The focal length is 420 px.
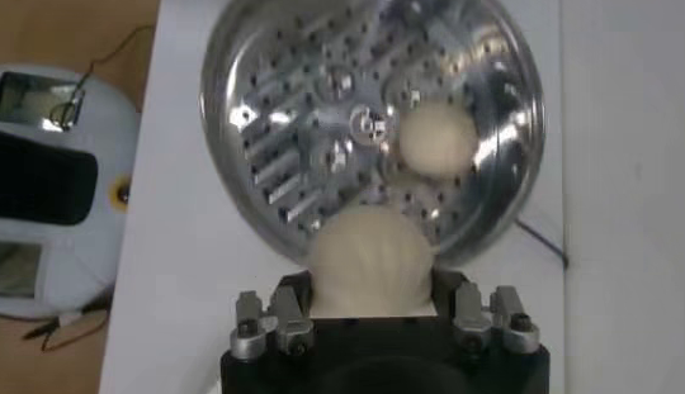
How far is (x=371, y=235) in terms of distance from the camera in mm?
216

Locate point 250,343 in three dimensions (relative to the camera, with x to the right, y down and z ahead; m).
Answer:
(-0.031, 0.050, 0.144)

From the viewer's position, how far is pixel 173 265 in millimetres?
513

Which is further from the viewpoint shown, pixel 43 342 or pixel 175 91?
pixel 43 342

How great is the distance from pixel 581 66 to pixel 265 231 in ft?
1.77

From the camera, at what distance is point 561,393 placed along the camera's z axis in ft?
1.84

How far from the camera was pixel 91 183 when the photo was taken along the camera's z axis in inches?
38.16

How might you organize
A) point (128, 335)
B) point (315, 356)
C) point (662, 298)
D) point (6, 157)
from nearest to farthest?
point (315, 356)
point (662, 298)
point (128, 335)
point (6, 157)

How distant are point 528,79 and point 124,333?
0.51 meters

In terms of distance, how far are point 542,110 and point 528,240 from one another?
0.911 feet

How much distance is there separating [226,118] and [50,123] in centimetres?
93.9

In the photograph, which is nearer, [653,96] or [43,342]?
[653,96]

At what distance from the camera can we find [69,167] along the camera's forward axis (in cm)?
93.4

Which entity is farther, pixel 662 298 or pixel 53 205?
pixel 53 205

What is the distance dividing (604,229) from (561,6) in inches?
14.67

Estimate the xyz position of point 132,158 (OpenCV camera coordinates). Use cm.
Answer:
(-49.1, -9.0, 99.8)

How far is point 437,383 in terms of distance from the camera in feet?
0.42

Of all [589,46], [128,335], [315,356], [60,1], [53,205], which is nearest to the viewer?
[315,356]

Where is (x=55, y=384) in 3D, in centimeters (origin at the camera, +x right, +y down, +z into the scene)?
(-75.3, 49.2, 112.9)

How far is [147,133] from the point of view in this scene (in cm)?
53.0

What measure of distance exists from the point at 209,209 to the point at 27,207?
60.0 centimetres

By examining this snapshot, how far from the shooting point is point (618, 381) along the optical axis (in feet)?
1.58

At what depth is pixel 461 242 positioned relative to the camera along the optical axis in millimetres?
385
